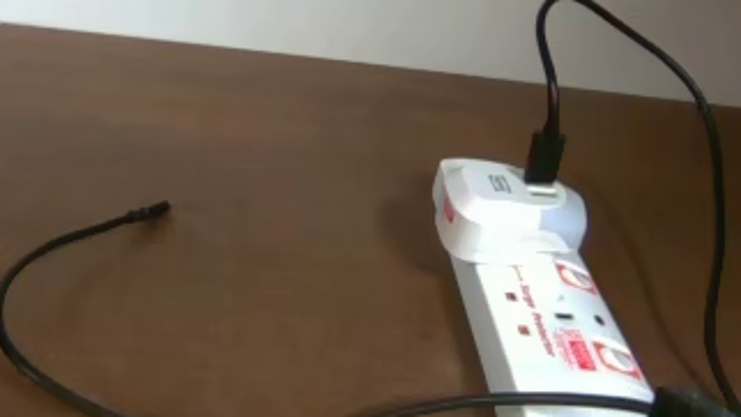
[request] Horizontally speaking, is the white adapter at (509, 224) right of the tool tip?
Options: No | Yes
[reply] Yes
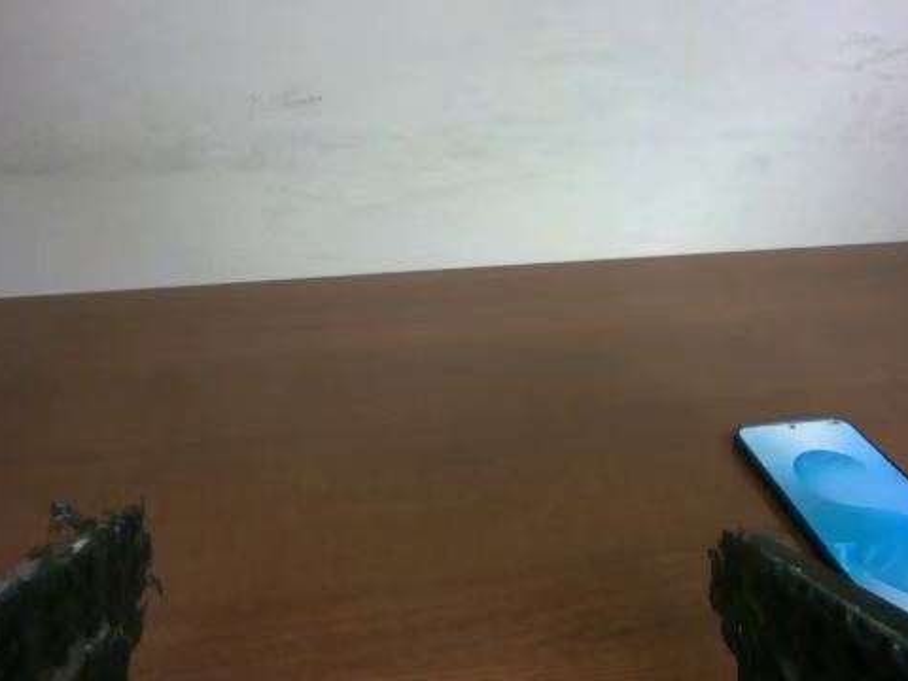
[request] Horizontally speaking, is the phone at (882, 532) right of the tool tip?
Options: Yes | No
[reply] Yes
